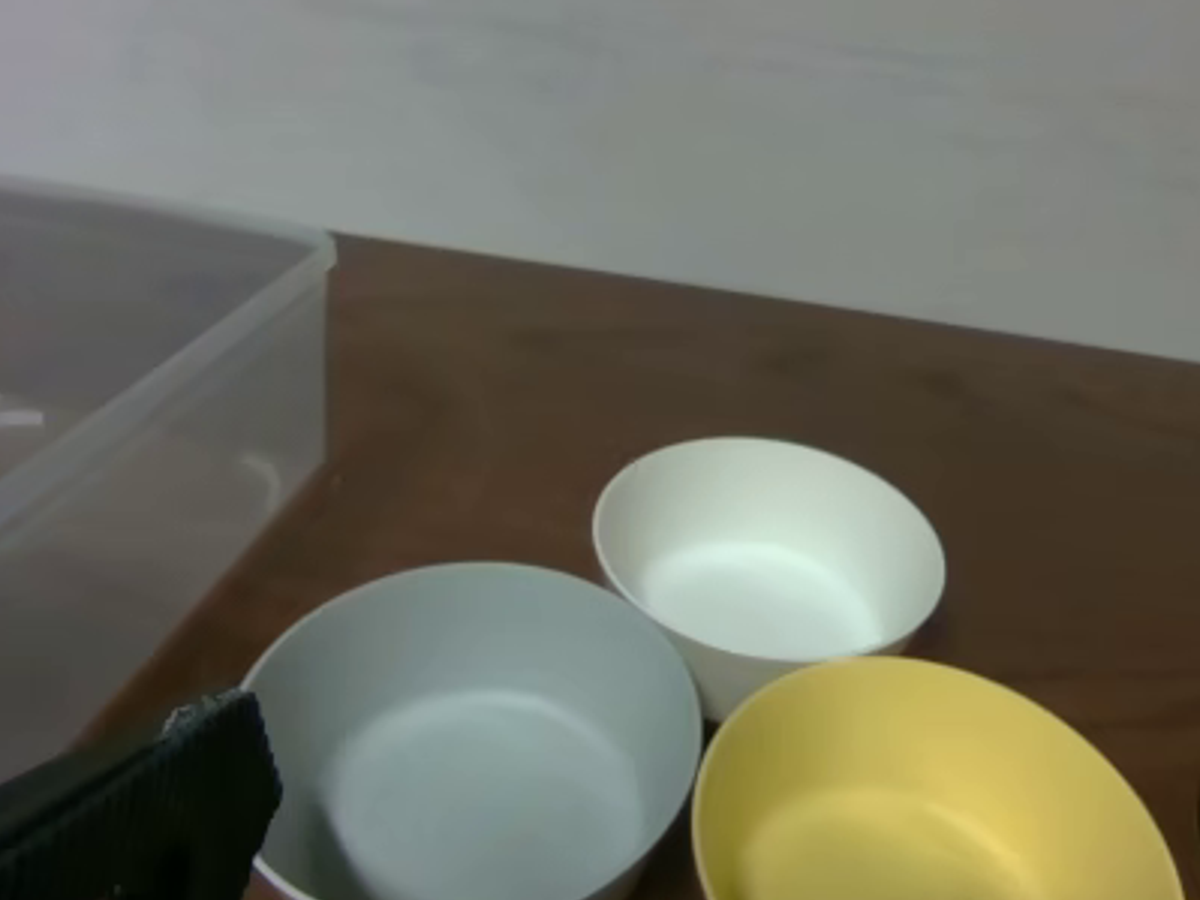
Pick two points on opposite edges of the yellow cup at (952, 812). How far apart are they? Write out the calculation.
True size ≈ 11.9 cm
Edges: (693, 812), (1147, 812)
Apparent size = 1147 − 693 = 454 px
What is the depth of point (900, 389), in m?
0.536
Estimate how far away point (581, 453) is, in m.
0.447
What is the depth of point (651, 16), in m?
0.537
